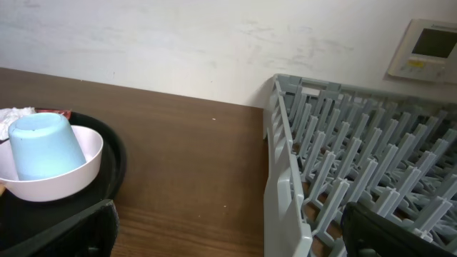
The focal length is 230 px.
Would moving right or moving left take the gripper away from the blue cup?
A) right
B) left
A
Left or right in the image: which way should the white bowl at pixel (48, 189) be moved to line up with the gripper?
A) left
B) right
B
